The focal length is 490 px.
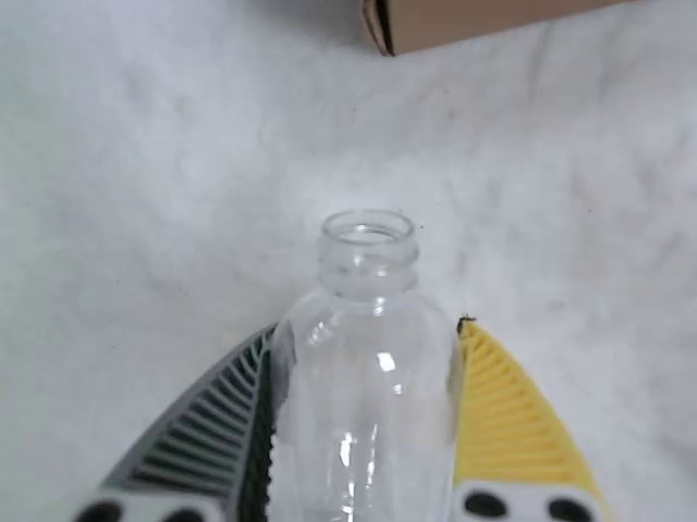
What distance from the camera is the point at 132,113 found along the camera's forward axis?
6.05 inches

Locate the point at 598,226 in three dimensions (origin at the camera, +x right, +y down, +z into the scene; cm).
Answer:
(7.0, -1.0, 13.9)

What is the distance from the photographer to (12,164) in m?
0.161

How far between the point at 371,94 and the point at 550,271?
0.072 meters

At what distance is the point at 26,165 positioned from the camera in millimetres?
161

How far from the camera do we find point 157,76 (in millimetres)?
151

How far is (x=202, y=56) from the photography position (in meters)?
0.148

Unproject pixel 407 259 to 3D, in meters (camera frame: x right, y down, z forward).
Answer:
(0.017, -0.001, 0.145)

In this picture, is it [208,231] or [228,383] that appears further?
[208,231]

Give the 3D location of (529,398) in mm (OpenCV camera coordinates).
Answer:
(39, 29, 108)

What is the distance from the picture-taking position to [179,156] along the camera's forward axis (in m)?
0.153

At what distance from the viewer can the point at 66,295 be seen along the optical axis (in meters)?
0.164

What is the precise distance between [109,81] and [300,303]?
0.091 meters

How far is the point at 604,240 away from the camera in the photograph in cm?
13.9

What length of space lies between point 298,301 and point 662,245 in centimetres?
10.5

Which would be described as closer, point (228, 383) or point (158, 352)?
point (228, 383)

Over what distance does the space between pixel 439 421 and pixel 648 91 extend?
4.14 inches

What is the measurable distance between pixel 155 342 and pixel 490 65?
0.436ft

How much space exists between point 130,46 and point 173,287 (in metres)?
0.075

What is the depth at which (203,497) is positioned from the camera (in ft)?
0.264
